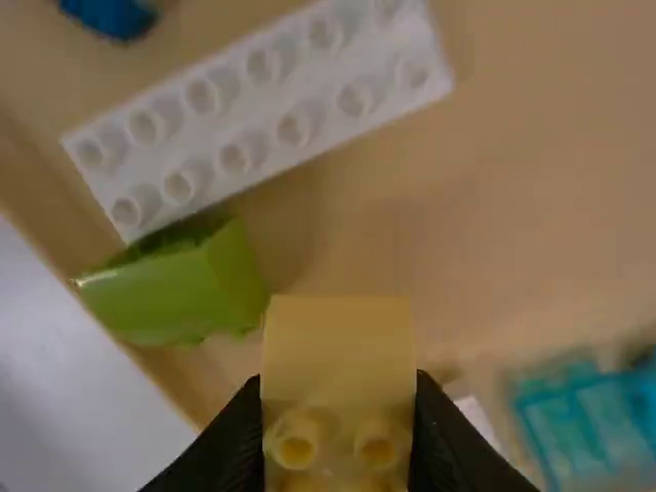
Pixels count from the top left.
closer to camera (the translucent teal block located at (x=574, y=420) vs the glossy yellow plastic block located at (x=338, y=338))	The glossy yellow plastic block
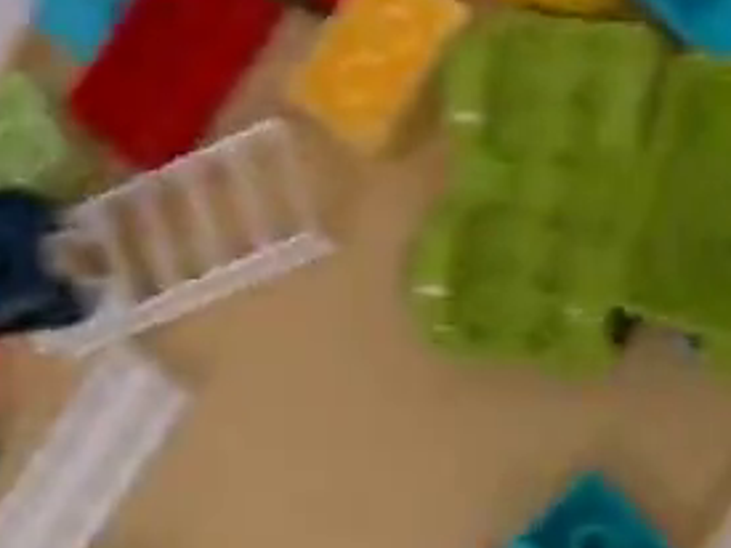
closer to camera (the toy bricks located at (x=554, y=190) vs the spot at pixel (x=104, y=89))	The toy bricks located at (x=554, y=190)
